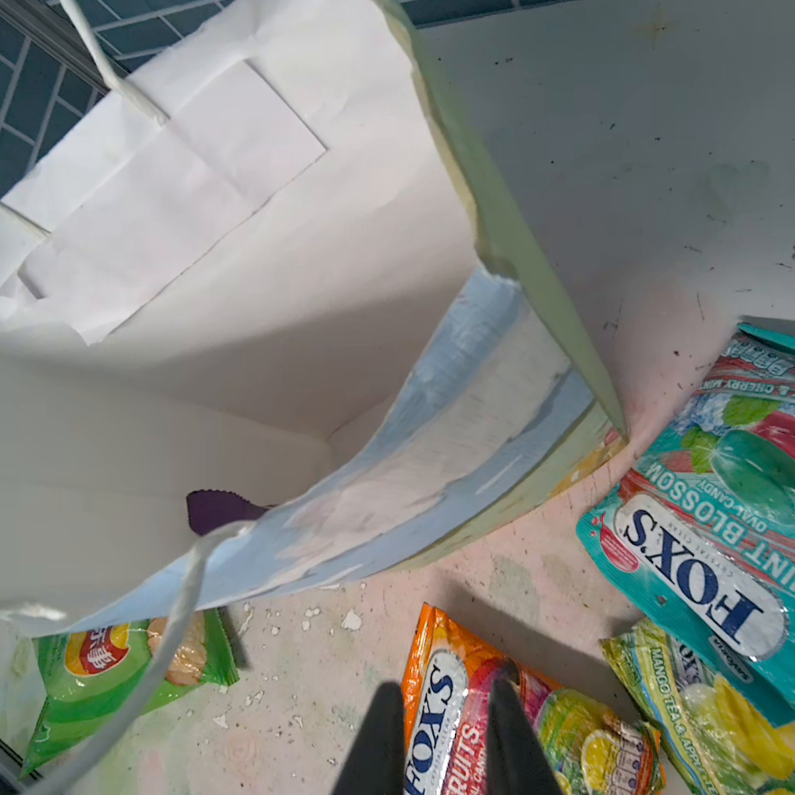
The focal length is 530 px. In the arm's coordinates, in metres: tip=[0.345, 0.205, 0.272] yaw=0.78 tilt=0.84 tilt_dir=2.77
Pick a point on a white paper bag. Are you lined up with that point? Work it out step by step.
White paper bag: pixel (283, 319)
Spot straight below the gripper: (613, 609)
Gap right in the picture ≈ -0.131 m
Gap up in the picture ≈ 0.134 m
Picture right, in the arm's axes = (cos(yaw), sin(yaw)) = (cos(0.78), sin(0.78)) = (0.711, 0.703)
Picture up, in the arm's axes = (-sin(yaw), cos(yaw)) = (-0.703, 0.711)
Move = gap right * picture right + gap up * picture up = -0.131 * (0.711, 0.703) + 0.134 * (-0.703, 0.711) = (-0.187, 0.003) m
Target = tip + move = (0.345, 0.205) + (-0.187, 0.003) = (0.158, 0.208) m
Distance to move = sqrt((-0.187)^2 + 0.003^2) = 0.187 m
Lined up (within 0.02 m)? 0.187 >= 0.02, so no
